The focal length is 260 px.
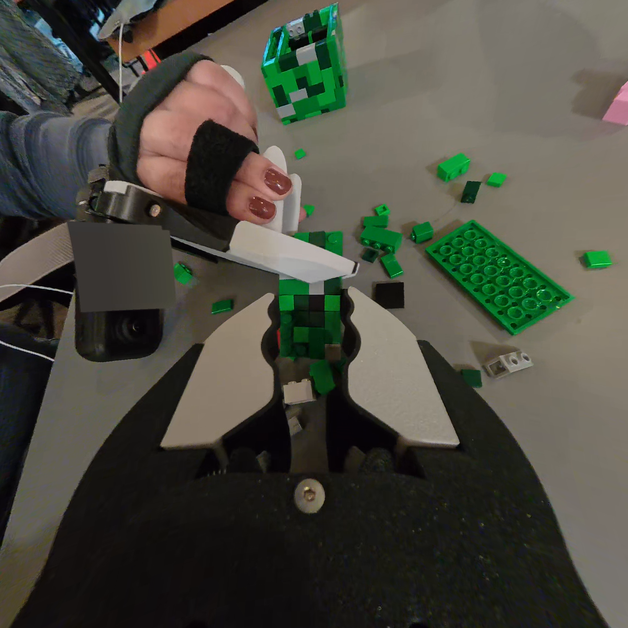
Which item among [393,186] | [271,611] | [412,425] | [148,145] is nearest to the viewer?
[271,611]

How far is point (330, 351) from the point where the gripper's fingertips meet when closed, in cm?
3.1

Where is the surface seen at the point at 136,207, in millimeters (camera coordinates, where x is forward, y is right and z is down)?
(116, -78, -47)

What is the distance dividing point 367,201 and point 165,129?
0.422 ft

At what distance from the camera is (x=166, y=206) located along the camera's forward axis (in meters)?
0.115

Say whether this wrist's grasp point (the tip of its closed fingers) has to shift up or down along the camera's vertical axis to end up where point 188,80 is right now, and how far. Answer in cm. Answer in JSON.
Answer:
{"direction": "up", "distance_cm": 10.9}

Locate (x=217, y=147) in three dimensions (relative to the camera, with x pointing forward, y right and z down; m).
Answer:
(0.112, -0.041, -0.071)

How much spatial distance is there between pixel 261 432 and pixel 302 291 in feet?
0.252

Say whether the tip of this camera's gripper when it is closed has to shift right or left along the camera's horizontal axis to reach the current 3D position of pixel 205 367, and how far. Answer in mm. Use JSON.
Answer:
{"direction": "left", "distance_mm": 33}

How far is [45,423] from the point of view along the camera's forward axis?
0.201 meters

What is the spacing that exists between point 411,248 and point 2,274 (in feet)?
1.819

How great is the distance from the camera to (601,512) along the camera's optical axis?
0.097 m

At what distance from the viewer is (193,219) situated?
0.118 m

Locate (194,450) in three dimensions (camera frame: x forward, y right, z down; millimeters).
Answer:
(61, -28, 32)

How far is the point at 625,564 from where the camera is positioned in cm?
9.1

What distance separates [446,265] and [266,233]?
102mm

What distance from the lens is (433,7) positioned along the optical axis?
0.881 ft

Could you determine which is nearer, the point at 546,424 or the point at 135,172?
the point at 546,424

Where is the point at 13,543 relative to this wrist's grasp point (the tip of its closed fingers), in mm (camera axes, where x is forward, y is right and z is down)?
(23, -190, 155)

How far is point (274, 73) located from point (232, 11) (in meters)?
0.390

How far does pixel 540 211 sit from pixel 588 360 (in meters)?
0.086

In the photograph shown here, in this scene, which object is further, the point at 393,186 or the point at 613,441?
the point at 393,186

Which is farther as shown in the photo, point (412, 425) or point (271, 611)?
point (412, 425)

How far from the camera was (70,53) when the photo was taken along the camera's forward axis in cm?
275.2

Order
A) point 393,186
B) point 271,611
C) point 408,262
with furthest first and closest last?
point 393,186 > point 408,262 > point 271,611

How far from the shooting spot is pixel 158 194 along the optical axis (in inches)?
5.20

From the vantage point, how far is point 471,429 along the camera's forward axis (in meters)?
0.066
